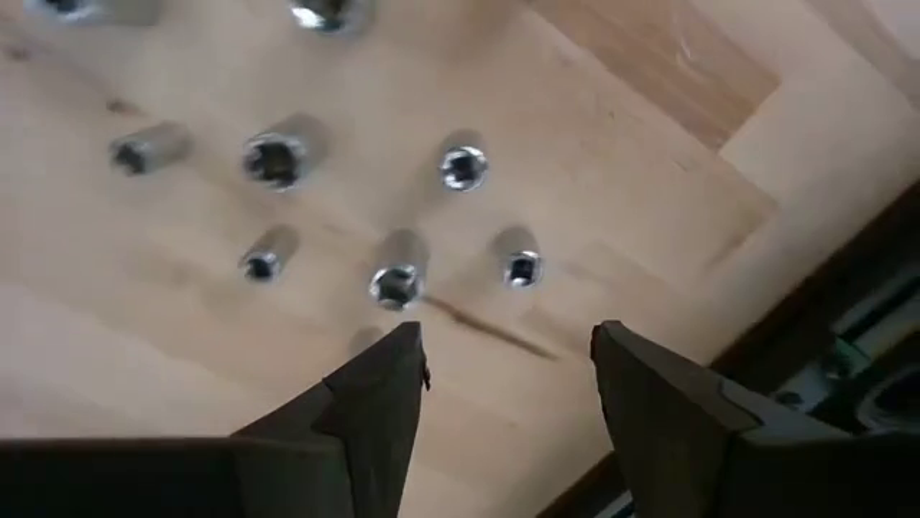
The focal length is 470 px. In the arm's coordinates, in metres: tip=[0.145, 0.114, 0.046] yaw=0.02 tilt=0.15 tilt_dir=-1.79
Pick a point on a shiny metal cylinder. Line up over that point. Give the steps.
Shiny metal cylinder: pixel (515, 246)
Where the gripper would land: (505, 229)
Offset right in the picture ≈ 0.004 m
Offset up in the picture ≈ -0.007 m
Picture right, in the arm's axes = (cos(yaw), sin(yaw)) = (cos(0.02), sin(0.02)) = (1.000, 0.020)
Picture up, in the arm's axes = (-sin(yaw), cos(yaw)) = (-0.020, 1.000)
Move = offset right × picture right + offset up × picture up = 0.004 × (1.000, 0.020) + (-0.007) × (-0.020, 1.000) = (0.004, -0.007) m
Goal = tip + move = (0.145, 0.114) + (0.004, -0.007) = (0.149, 0.107) m
Length of the move = √(0.004² + (-0.007)²) = 0.008 m
Lined up before moving (within 0.02 m)? 0.008 < 0.02, so yes
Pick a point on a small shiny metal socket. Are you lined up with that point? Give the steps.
Small shiny metal socket: pixel (151, 148)
Where the gripper would land: (505, 229)
Offset right in the picture ≈ -0.108 m
Offset up in the picture ≈ 0.030 m
Picture right, in the arm's axes = (cos(yaw), sin(yaw)) = (cos(0.02), sin(0.02)) = (1.000, 0.020)
Picture up, in the arm's axes = (-sin(yaw), cos(yaw)) = (-0.020, 1.000)
Move = offset right × picture right + offset up × picture up = -0.108 × (1.000, 0.020) + 0.030 × (-0.020, 1.000) = (-0.109, 0.028) m
Goal = tip + move = (0.145, 0.114) + (-0.109, 0.028) = (0.036, 0.142) m
Length of the move = √((-0.109)² + 0.028²) = 0.113 m
Lined up (within 0.02 m)? 0.113 ≥ 0.02, so no
